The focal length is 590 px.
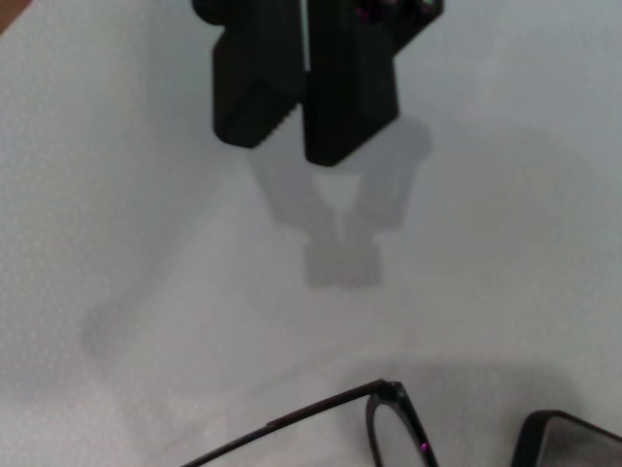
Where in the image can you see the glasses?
(389, 413)

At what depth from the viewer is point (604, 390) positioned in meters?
0.272

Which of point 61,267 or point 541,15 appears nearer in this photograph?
point 61,267

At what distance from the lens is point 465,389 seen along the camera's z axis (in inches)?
10.07

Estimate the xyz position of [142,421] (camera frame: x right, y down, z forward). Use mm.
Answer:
(-65, 69, 221)

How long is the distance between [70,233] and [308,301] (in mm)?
97

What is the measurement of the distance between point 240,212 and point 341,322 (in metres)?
0.063

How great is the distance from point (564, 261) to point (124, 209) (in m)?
0.200

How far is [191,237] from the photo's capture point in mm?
239

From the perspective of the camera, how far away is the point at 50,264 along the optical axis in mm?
223

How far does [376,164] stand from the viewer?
0.874ft

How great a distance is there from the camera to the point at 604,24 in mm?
318

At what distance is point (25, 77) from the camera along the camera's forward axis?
9.18 inches

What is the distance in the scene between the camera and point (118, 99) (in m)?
0.241

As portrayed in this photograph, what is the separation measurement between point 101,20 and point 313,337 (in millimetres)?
157

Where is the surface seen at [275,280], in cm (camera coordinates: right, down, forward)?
(-1.8, 1.9, 24.4)
